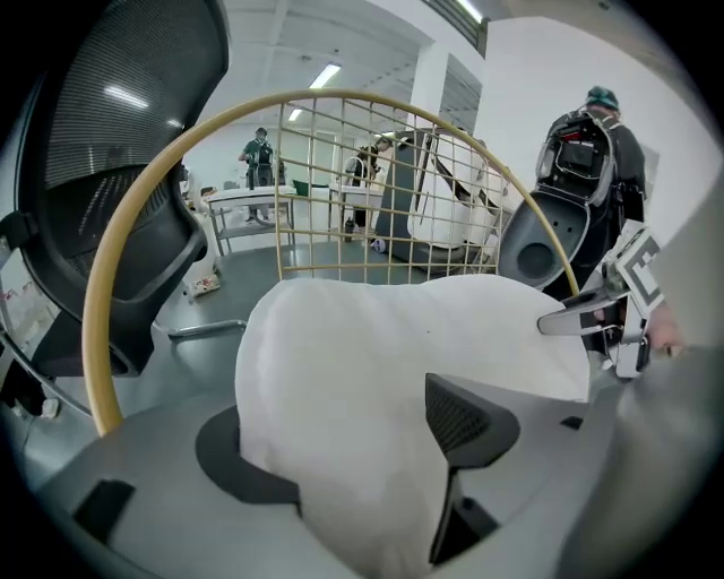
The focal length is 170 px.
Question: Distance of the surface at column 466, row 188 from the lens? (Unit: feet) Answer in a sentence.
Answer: The estimated depth of the surface at column 466, row 188 from the camera is 3.1 feet.

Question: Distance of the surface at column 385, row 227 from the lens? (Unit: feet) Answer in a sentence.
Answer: The estimated depth of the surface at column 385, row 227 from the camera is 4.6 feet.

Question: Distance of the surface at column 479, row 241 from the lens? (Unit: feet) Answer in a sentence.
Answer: The estimated depth of the surface at column 479, row 241 from the camera is 4.8 feet.

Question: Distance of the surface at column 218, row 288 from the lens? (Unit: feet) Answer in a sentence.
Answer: The estimated depth of the surface at column 218, row 288 from the camera is 2.8 feet.

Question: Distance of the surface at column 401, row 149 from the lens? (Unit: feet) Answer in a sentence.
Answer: The estimated depth of the surface at column 401, row 149 from the camera is 3.5 feet.

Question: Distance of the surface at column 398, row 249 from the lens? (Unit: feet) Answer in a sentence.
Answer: The estimated depth of the surface at column 398, row 249 from the camera is 4.5 feet.

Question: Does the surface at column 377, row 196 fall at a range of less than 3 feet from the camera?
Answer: No

